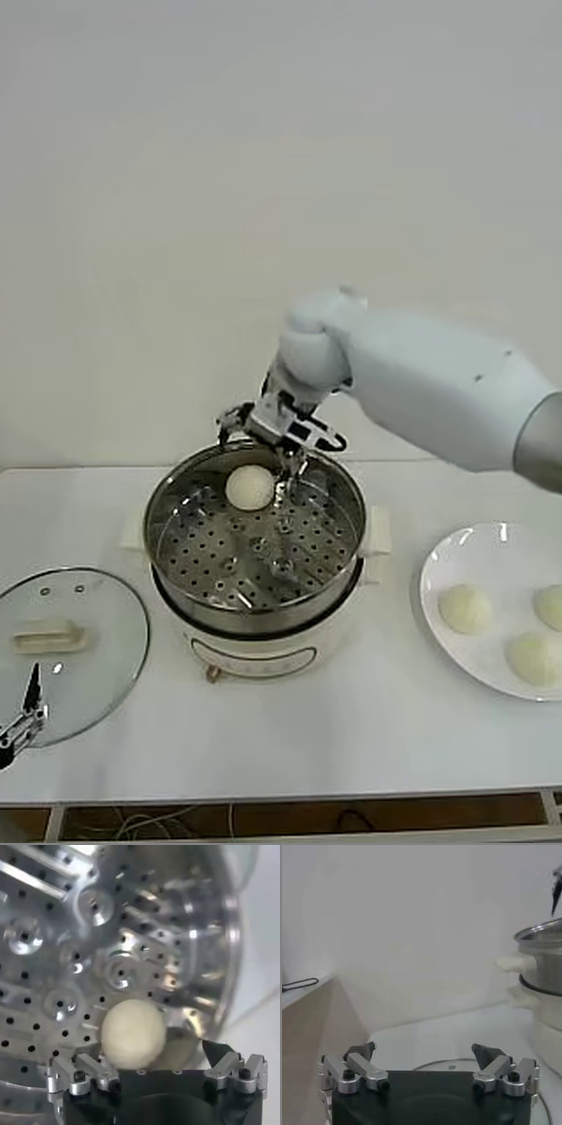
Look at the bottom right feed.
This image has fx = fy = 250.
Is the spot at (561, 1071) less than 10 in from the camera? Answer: Nope
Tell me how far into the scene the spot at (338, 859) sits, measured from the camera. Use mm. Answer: 645 mm
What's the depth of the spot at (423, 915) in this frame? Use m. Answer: 0.666 m
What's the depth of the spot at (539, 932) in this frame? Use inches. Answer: 18.0 in
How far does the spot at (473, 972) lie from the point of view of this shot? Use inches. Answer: 27.4 in
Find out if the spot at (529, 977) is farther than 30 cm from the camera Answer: Yep
